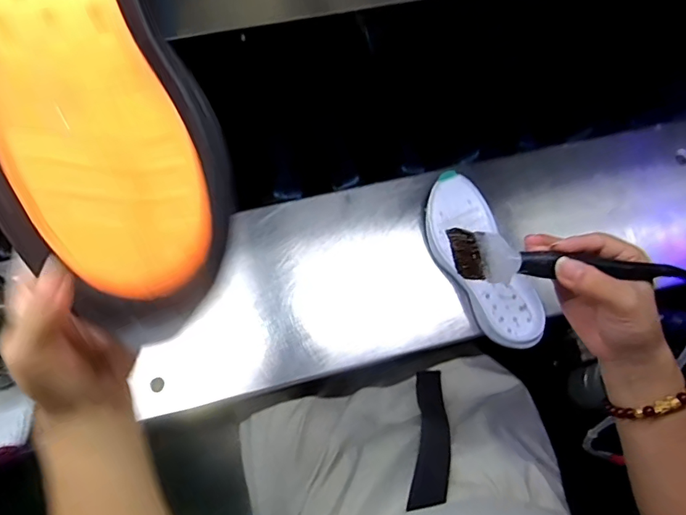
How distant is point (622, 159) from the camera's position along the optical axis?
63.9cm

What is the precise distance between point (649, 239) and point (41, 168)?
2.272 ft

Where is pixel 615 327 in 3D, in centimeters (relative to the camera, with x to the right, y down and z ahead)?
(18.8, 4.8, 30.9)

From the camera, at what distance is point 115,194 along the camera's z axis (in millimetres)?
245

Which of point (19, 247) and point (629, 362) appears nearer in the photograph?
point (19, 247)

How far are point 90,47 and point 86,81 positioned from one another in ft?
0.053

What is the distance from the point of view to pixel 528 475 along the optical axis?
415 mm

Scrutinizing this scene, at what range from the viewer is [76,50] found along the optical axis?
228mm

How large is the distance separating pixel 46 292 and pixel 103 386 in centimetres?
8.2

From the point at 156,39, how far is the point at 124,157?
59 millimetres

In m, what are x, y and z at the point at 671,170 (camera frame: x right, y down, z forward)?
(0.472, -0.125, 0.639)

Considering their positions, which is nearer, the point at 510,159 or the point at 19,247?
the point at 19,247

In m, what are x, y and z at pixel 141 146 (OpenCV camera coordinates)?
(-0.101, -0.056, 0.239)

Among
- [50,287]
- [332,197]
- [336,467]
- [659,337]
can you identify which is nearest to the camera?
[50,287]

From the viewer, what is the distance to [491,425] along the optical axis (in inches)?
18.90

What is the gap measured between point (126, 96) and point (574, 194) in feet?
1.965

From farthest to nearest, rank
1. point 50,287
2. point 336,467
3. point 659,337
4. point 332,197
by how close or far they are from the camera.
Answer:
point 332,197 → point 336,467 → point 659,337 → point 50,287

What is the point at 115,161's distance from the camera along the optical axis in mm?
242

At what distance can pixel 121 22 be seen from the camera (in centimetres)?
22.4

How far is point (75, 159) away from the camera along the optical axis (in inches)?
9.51

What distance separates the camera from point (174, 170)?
0.790 feet

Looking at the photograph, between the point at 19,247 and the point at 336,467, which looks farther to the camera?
the point at 336,467

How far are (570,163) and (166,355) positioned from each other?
2.003 ft
